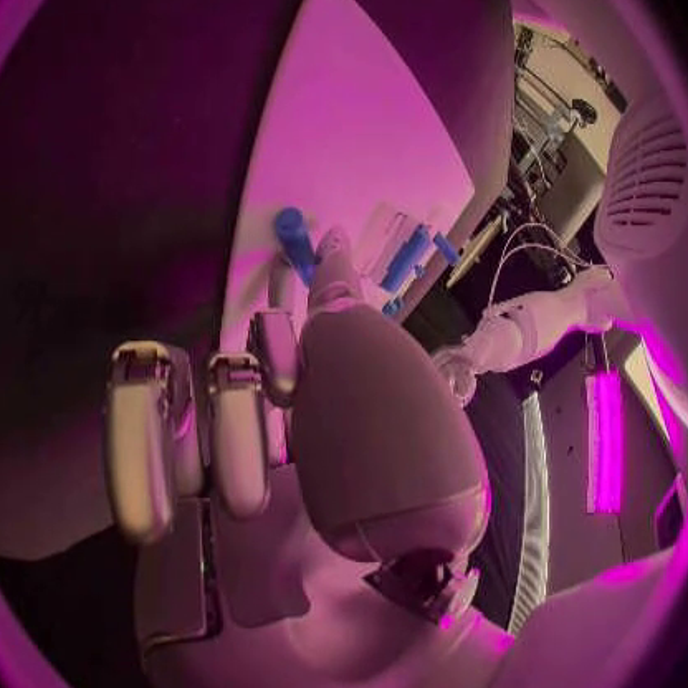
**how far away is the bar at (291, 237) from the camera in this shot
[A] 7.7 inches [B] 4.0 inches**
[B]

**Tell me the distance from the camera to the board at (329, 118).
[A] 3.1 inches [B] 1.6 inches**
[A]

**From where the camera is, is point (452, 189) the more distant one compared to point (214, 143)?
[A] Yes [B] No**
[A]

**Depth estimate for point (248, 123), please.
[A] 1.6 inches [B] 2.4 inches [C] 1.1 inches**
[B]

**I need the actual distance from the bar at (291, 237) to the board at (329, 118), not the on-screen one.
[A] 1.9 inches [B] 1.4 inches**
[A]

**What's the camera depth reading for point (301, 151)?
[A] 7.7 inches [B] 5.0 inches [C] 2.1 inches [D] 3.3 inches**
[D]

**How far is point (265, 124) from where the picture was taken?
[A] 2.5 inches [B] 3.9 inches [C] 1.7 inches**
[A]

**Range to point (162, 243)?
[A] 2.7 inches [B] 4.3 inches [C] 6.8 inches**
[A]

